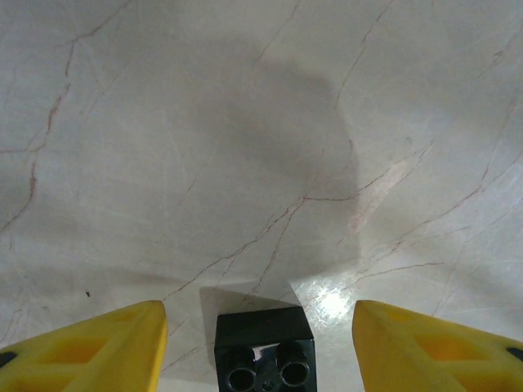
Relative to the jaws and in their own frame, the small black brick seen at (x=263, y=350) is 0.001 m right, 0.014 m down and 0.000 m forward.
